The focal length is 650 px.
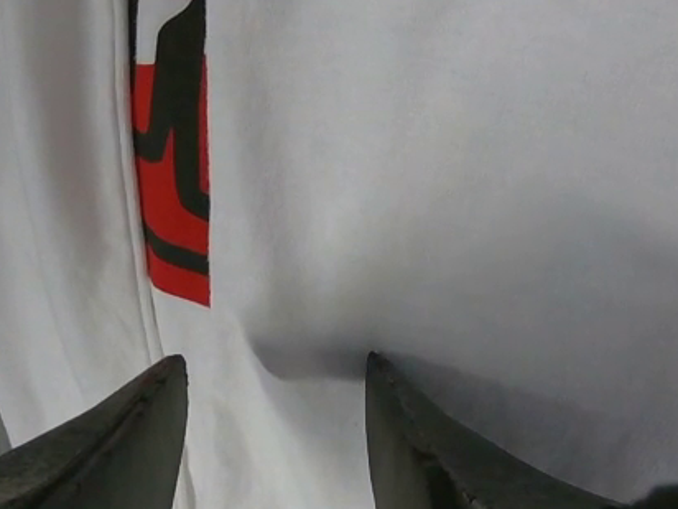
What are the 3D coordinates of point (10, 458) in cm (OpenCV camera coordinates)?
(-4.5, 2.8, 8.4)

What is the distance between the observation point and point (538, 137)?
10.9 centimetres

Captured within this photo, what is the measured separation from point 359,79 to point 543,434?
7.8cm

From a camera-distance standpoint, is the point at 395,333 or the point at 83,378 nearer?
the point at 395,333

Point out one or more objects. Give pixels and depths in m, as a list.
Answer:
- logo (171, 116): 0.156 m
- white cloth (499, 147): 0.114 m

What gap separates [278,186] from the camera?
0.477ft

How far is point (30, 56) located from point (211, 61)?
5.6 centimetres

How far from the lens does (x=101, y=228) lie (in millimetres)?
184

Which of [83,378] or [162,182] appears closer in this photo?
[162,182]

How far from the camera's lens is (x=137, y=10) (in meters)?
0.153

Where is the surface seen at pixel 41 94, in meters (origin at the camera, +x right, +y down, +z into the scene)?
(-0.078, -0.042, 0.167)

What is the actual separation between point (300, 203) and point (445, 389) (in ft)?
0.168

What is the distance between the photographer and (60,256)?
7.32 inches

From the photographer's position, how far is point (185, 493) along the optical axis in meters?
0.230

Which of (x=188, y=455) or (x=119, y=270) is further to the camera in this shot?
(x=188, y=455)

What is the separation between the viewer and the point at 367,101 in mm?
125

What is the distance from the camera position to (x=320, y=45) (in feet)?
0.417

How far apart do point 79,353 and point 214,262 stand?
7.0 cm
